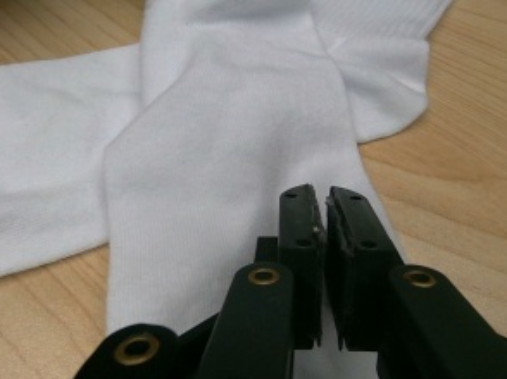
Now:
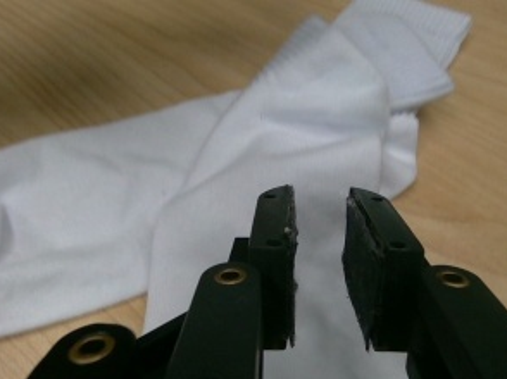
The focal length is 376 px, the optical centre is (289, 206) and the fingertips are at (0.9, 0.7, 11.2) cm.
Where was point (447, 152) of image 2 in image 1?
[454, 101]
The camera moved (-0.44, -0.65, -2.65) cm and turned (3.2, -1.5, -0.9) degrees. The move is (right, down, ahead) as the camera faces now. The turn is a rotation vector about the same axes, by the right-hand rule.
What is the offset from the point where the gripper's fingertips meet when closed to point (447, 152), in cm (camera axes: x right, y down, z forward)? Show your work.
Same point in image 1: (454, 101)
Lens distortion: small
With the camera's turn undone = (454, 101) rotated by (-3.2, 1.5, 0.9) degrees = (465, 125)
Disparity in y = 125 − 152 = -27 px
Pixels from centre = 125 − 206 = -81 px
Depth = (focal length × move down − pixels from centre × move ahead) / disparity = (376 × (-0.65) − (-81) × (-2.65)) / (-27) = (-244.4 − 214.65) / (-27) = -459.05 / (-27) = 17.0 cm
Right of the camera = (x − centre x) × depth / focal length = (447 − 289) × 17.0 / 376 = 7.1 cm
Down from the camera = (y − centre y) × depth / focal length = (152 − 206) × 17.0 / 376 = -2.4 cm
Offset = (right, down, depth) − fingertips = (7.1, -2.4, 17.0) − (0.9, 0.7, 11.2) = (6.2, -3.1, 5.8) cm
Between the fingers? no
